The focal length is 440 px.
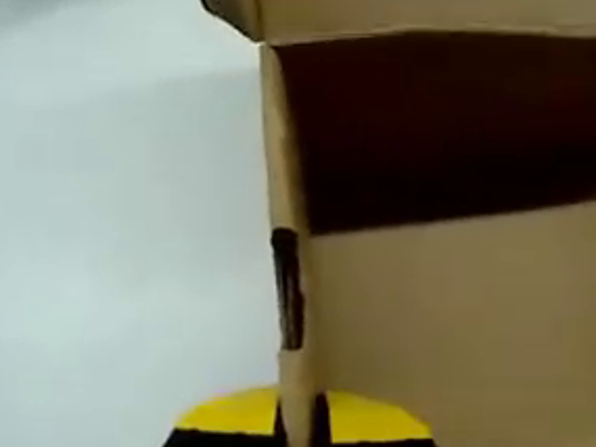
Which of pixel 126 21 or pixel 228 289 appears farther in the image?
pixel 126 21

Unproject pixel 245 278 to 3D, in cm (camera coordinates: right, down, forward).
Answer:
(-2.3, 2.5, 19.4)

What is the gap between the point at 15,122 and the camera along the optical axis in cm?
24.8

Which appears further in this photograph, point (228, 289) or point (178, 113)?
point (178, 113)

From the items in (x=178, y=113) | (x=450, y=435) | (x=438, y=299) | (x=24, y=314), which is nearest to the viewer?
(x=450, y=435)

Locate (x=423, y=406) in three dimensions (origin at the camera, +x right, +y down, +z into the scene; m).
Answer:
(0.048, 0.071, 0.155)

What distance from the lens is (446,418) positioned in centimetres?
15.2

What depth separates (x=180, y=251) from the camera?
0.20m

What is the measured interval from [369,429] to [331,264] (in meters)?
0.11

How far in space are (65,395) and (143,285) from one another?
0.222 ft

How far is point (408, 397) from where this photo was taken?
0.515ft

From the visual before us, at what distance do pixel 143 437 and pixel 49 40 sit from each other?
11.37 inches

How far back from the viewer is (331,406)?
0.09m

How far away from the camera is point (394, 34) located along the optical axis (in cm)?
12.5

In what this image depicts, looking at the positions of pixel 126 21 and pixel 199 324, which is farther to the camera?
pixel 126 21

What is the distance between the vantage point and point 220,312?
0.619ft

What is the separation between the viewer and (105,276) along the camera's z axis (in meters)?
0.20

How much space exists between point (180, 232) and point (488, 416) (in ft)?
0.52

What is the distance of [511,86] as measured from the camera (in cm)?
14.6

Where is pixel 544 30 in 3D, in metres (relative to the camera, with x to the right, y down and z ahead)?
(0.084, -0.064, 0.122)

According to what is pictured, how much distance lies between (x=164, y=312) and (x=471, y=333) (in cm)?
13.2

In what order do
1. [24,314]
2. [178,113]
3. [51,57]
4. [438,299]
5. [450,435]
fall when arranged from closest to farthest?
1. [450,435]
2. [438,299]
3. [24,314]
4. [178,113]
5. [51,57]

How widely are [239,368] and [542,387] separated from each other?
12.6cm
